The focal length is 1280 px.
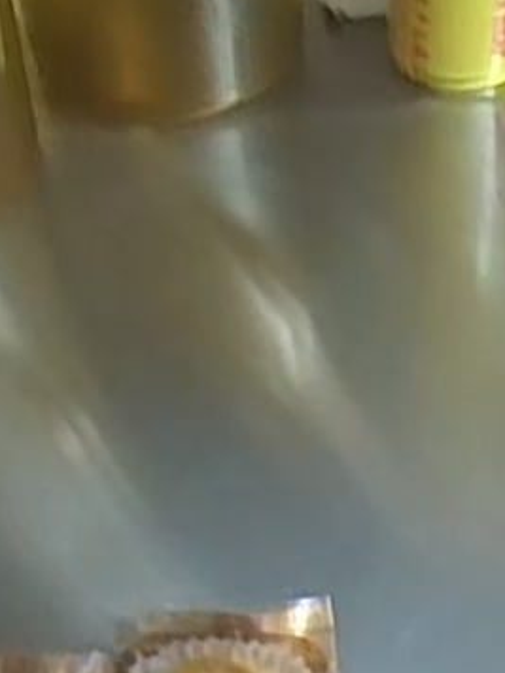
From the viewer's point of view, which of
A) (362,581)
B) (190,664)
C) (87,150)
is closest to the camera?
(190,664)

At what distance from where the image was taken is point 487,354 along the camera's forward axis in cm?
86.7

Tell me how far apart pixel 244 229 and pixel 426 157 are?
0.123 m

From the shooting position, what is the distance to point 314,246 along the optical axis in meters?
0.823

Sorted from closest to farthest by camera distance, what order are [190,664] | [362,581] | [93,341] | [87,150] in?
[190,664] → [87,150] → [93,341] → [362,581]

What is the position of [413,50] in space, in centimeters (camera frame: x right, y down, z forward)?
(9.4, -16.8, 74.0)

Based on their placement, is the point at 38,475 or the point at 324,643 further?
the point at 38,475

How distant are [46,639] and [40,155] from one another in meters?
0.337

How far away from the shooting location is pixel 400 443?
902 mm

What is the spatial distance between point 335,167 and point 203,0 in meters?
0.151

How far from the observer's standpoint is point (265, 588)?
0.926 m

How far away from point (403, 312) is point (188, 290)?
0.474 feet

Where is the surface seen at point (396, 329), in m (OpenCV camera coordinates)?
(0.097, -0.005, 0.859)

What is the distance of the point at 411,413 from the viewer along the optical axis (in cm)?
89.2

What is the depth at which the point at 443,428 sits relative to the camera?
896 mm

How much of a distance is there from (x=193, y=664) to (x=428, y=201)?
17.04 inches

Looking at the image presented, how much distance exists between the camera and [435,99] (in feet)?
2.531

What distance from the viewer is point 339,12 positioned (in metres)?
0.824

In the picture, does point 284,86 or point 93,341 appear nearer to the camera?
point 284,86

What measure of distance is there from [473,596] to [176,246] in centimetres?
34.5

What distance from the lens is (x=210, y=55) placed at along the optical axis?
732mm

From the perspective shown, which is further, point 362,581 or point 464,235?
point 362,581

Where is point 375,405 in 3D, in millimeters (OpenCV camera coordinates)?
(85, 47, 889)
